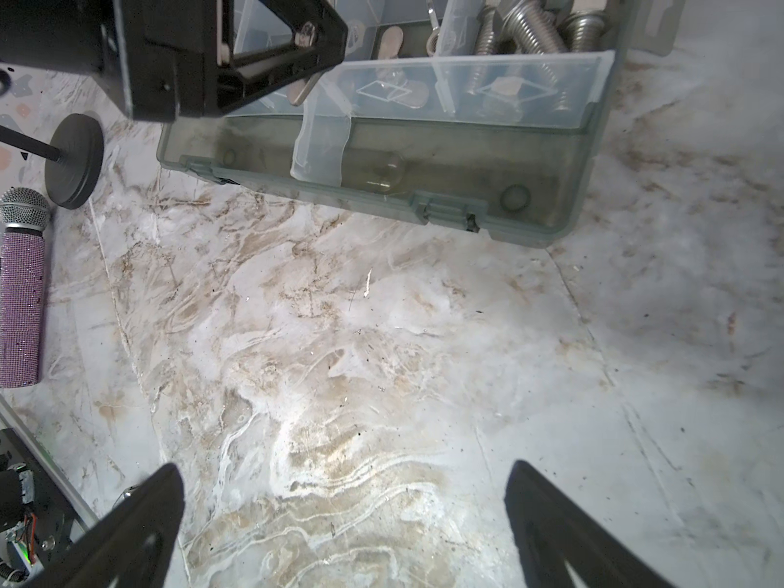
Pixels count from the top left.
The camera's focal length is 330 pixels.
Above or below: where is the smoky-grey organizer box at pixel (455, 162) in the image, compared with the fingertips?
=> The smoky-grey organizer box at pixel (455, 162) appears above the fingertips in the image.
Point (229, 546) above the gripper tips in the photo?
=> No.
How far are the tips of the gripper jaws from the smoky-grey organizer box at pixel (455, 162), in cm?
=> Something like 18.2 cm.
